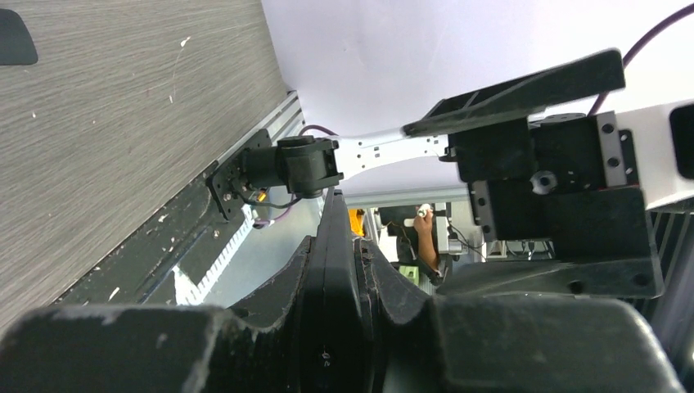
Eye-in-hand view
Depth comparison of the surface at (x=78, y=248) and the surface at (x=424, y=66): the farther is the surface at (x=424, y=66).
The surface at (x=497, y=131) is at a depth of 23 cm.
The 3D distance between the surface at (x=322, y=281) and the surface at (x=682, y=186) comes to 22 cm.
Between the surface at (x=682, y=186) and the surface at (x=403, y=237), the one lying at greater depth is the surface at (x=403, y=237).
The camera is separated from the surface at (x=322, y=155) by 50 cm.
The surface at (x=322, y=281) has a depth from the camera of 8 cm.
